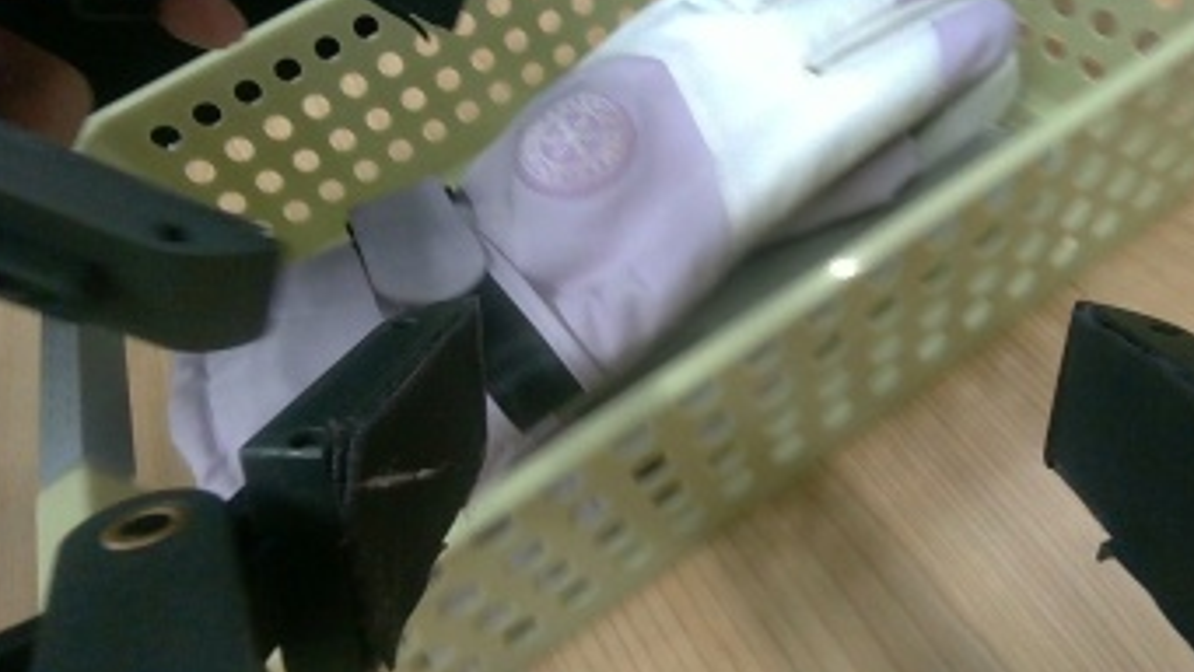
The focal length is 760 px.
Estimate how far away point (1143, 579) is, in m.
0.081
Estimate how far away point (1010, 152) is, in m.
0.146
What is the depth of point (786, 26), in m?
0.200
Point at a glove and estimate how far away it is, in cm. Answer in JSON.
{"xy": [814, 64], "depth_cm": 19.2}
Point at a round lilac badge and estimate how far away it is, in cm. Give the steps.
Position in the image: (575, 138)
Endpoints: (519, 143), (632, 143)
Apparent span = 632 − 519 = 113 px
Actual span ≈ 2.9 cm
Distance = focal length × actual span / apparent span = 760 × 2.9 / 113 = 19.5 cm
